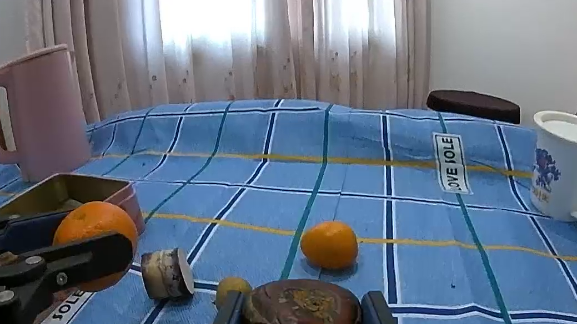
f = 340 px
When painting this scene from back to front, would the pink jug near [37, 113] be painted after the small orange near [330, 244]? no
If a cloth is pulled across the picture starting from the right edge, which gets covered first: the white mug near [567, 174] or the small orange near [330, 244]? the white mug
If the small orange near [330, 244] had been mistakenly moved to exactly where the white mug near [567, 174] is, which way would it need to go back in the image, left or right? left
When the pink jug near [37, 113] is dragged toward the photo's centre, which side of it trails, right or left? left
